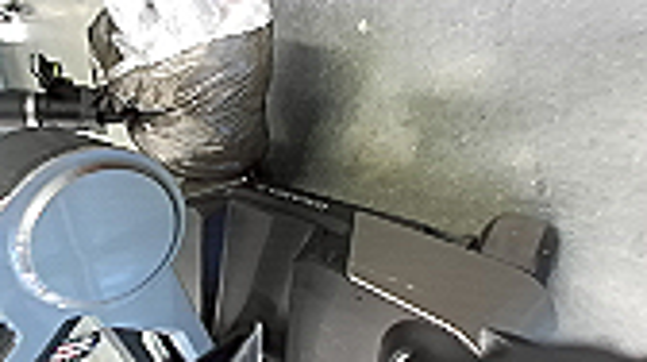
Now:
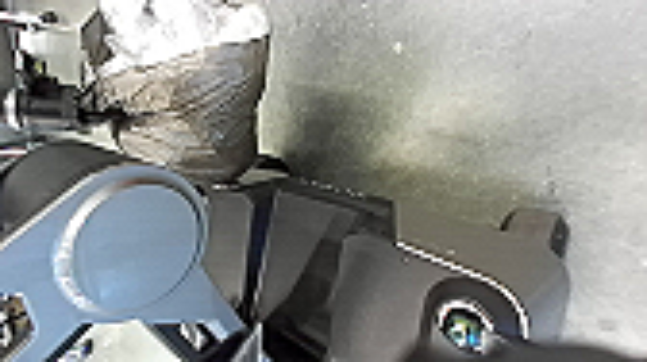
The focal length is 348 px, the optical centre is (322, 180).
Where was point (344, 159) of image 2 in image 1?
[313, 155]
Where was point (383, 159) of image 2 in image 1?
[354, 155]
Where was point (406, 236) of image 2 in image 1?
[359, 266]
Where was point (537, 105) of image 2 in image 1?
[522, 91]
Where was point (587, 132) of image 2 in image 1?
[581, 122]
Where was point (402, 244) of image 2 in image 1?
[355, 278]
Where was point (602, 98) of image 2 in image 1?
[600, 80]
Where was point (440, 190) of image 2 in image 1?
[417, 190]
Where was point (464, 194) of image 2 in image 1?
[443, 194]
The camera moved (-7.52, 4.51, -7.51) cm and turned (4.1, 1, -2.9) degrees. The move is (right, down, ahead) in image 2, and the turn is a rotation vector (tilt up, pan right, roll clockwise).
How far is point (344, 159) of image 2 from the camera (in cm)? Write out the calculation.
Same point in image 1: (313, 155)
Lens distortion: small
With the camera's turn undone = (313, 155) rotated by (-4.1, -1, 2.9) degrees = (308, 179)
Shift in x = 308 - 344 = -36 px
Pixels from centre = 308 - 322 = -14 px
Depth = (focal length * move right - pixels from centre * move ahead) / shift = (348 * (-7.52) - (-14) * (-7.51)) / (-36) = (-2616.96 - 105.14) / (-36) = -2722.1 / (-36) = 75.6 cm
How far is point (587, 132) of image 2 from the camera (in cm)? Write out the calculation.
Same point in image 1: (581, 122)
Lens distortion: small
With the camera's turn undone = (581, 122) rotated by (-4.1, -1, 2.9) degrees = (572, 161)
Shift in y = 161 - 132 = 29 px
Pixels from centre = 161 - 180 = -19 px
Depth = (focal length * move down - pixels from centre * move ahead) / shift = (348 * 4.51 - (-19) * (-7.51)) / 29 = (1569.48 - 142.69) / 29 = 1426.79 / 29 = 49.2 cm
